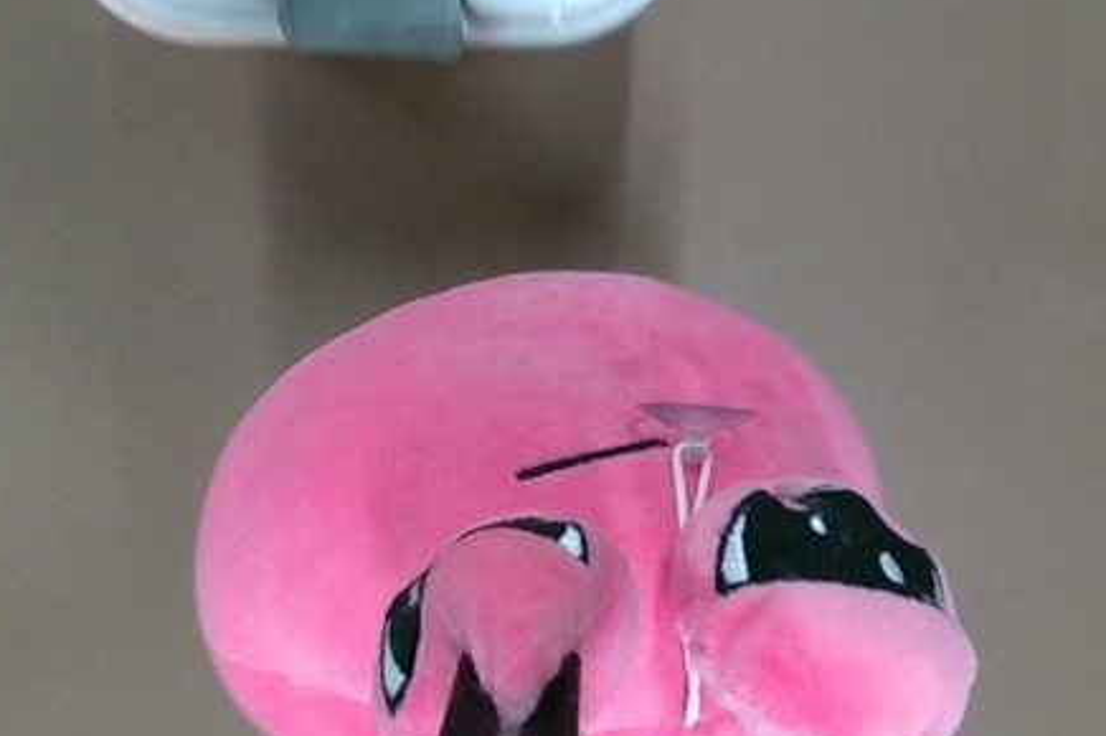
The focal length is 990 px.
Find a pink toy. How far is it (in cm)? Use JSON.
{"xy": [531, 470], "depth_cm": 27.5}
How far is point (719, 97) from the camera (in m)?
0.496
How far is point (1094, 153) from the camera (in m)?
0.503
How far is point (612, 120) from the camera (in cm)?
49.6
